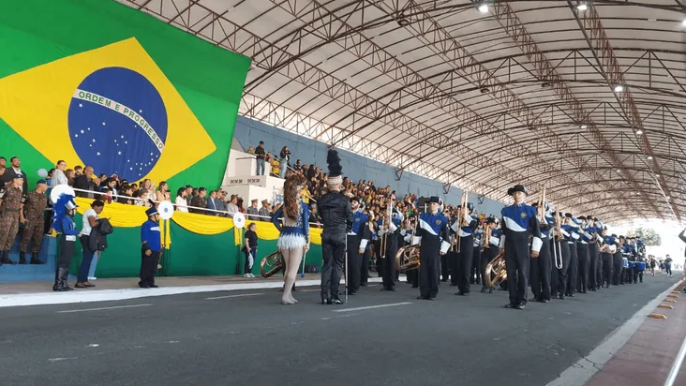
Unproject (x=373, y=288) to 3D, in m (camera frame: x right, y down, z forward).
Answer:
(0.77, 2.42, 14.11)

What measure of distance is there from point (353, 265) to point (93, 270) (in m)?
5.65

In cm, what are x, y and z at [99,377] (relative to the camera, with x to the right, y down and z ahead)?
(-157, 119, 354)

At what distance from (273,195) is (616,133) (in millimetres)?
35137

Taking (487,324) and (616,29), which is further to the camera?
(616,29)

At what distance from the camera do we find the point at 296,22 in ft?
88.1

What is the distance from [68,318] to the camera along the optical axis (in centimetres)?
640

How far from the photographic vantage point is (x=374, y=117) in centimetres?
3732

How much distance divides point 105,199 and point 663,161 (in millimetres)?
56614

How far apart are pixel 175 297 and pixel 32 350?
17.8ft

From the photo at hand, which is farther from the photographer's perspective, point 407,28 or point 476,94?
point 476,94

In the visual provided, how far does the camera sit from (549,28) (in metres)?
27.7

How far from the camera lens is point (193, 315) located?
6880 millimetres

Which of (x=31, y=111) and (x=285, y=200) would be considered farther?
(x=31, y=111)

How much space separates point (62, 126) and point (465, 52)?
2302 centimetres

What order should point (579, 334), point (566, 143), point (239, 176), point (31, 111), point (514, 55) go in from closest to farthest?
point (579, 334), point (31, 111), point (239, 176), point (514, 55), point (566, 143)

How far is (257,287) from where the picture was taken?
13.0 meters

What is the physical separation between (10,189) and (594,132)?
44.7 meters

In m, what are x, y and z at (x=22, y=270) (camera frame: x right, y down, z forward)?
(-6.49, 1.57, 11.09)

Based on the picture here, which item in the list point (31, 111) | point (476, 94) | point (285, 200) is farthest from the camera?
point (476, 94)

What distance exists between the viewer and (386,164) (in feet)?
144

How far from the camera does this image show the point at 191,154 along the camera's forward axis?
17673mm

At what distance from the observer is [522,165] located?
5849cm
